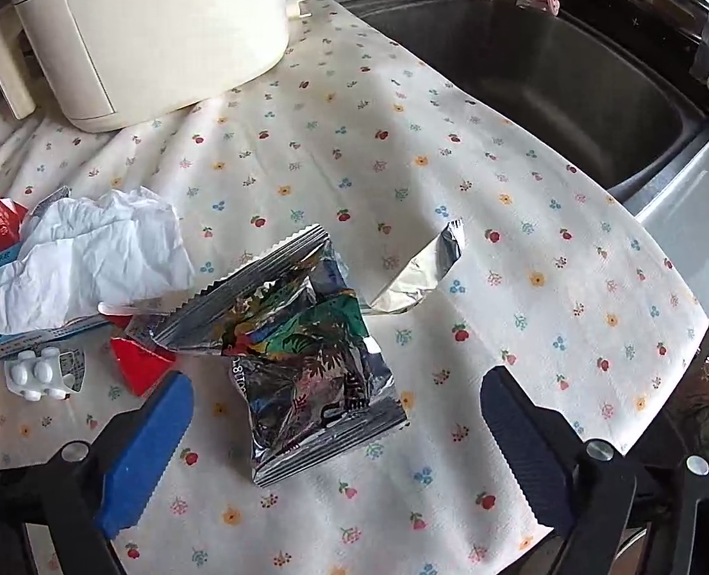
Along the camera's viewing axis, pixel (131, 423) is 8.1 cm out.
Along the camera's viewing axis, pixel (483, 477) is 14.3 cm out.
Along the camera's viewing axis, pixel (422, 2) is 37.5 cm out.
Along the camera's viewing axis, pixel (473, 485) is 14.2 cm out.
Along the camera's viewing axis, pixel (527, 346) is 16.8 cm out.
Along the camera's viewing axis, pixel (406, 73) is 26.1 cm out.
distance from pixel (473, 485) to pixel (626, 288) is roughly 13.7 cm
